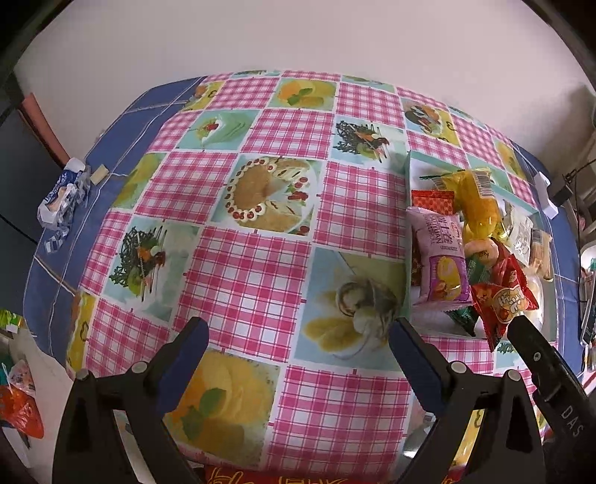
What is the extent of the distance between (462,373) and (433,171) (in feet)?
0.976

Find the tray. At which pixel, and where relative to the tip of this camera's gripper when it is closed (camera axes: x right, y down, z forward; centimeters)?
[413, 164], offset (16.3, -16.3, 14.2)

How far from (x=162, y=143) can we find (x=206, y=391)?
0.383 meters

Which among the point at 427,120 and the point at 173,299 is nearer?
the point at 173,299

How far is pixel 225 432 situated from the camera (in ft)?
0.531

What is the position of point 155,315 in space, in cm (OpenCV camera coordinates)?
(-15.4, 6.5, 20.9)

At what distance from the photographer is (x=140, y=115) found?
0.382 meters

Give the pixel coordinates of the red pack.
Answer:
(503,298)

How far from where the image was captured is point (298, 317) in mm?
210

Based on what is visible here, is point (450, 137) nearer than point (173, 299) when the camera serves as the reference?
No

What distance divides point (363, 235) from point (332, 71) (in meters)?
0.414

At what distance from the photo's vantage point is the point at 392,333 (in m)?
0.106

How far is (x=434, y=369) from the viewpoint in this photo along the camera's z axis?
0.217 ft

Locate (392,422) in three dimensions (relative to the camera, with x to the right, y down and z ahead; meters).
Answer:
(0.091, 0.160, 0.162)

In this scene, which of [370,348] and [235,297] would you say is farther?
[235,297]

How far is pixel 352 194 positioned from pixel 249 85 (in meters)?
0.344

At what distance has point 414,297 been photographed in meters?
0.181

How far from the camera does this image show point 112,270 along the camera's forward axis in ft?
0.742

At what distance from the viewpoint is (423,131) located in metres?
0.319
